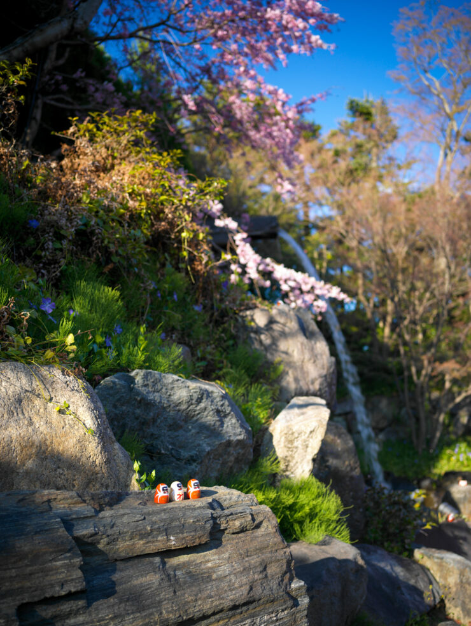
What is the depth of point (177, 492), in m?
2.205
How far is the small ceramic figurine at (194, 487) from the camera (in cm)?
227.9
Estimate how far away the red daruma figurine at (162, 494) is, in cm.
213.9
